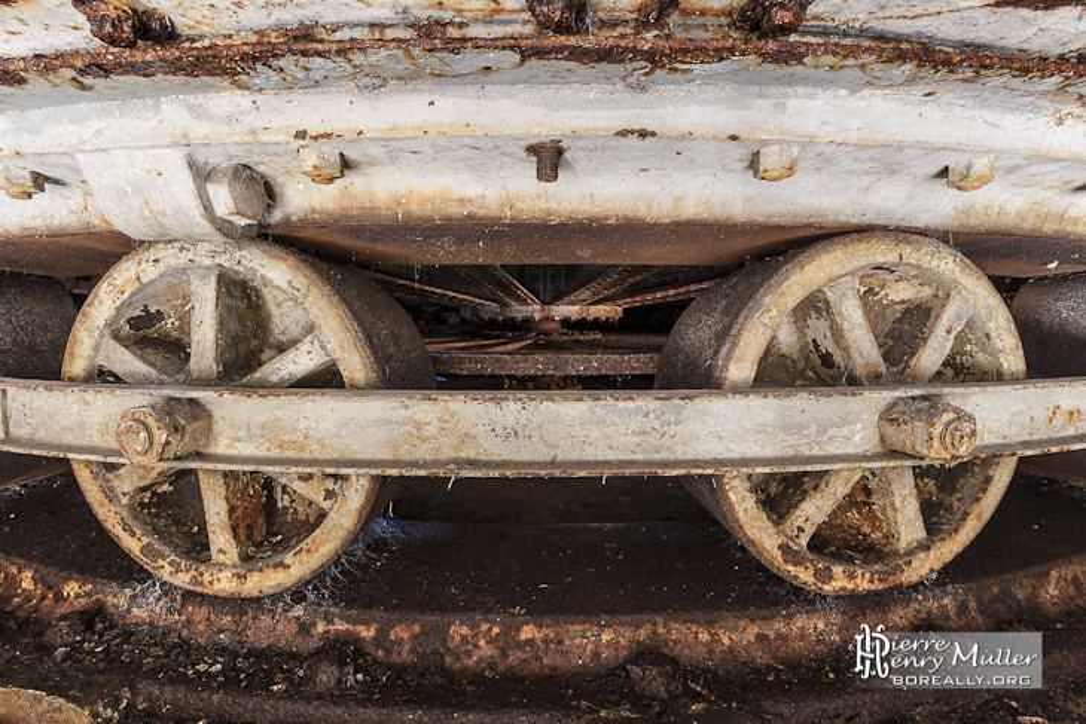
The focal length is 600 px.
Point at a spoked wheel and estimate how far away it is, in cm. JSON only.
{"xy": [835, 348], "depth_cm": 68.7}
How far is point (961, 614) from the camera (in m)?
0.70
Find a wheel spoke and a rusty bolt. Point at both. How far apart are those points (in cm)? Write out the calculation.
Wheel spoke: at (204, 326), depth ~ 63.9 cm
Rusty bolt: at (929, 428), depth ~ 54.3 cm
Gap in the image plane ~ 72.0 cm
Depth gap = 63.9 - 54.3 = 9.6 cm
Total distance = sqrt(gap in the image plane**2 + depth gap**2) = sqrt(72.0**2 + 9.6**2) = 72.6 cm
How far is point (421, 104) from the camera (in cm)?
51.7
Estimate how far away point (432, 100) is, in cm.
51.5
